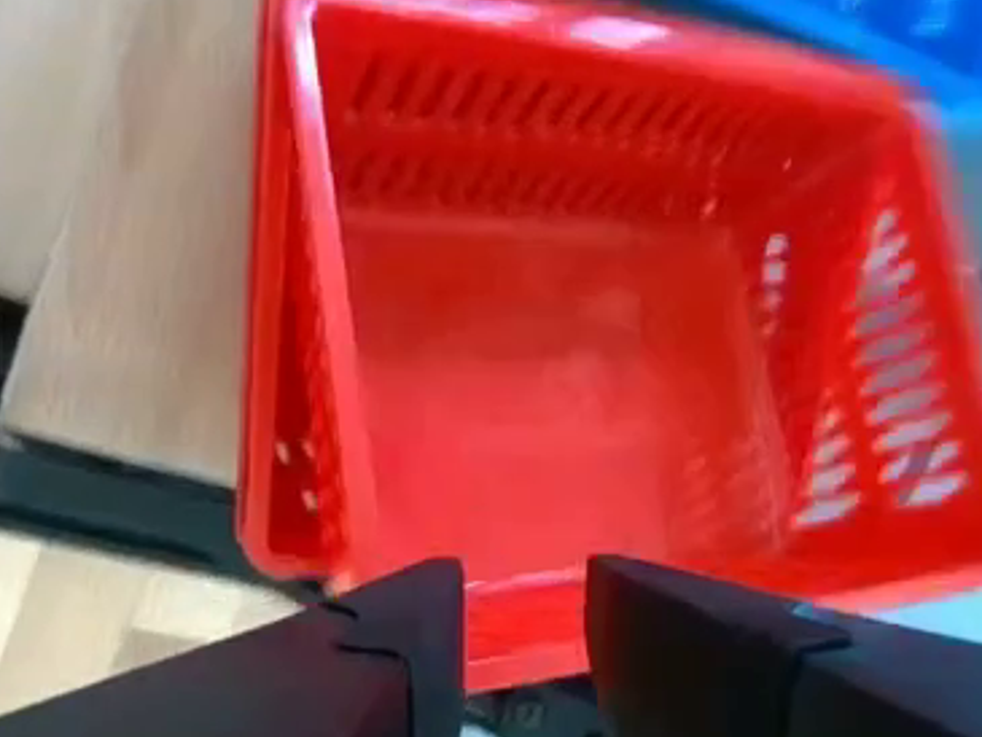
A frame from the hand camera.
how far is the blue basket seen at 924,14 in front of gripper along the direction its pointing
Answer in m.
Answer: 0.164 meters.
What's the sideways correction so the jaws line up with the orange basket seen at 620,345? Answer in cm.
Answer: Right 4.4 centimeters.
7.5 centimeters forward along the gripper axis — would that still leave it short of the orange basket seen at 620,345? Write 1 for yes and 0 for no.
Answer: 1
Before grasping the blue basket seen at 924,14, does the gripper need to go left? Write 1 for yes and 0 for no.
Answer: 0
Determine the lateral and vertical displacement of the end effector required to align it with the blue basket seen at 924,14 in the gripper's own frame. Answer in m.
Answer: Right 0.123 meters, then up 0.086 meters.
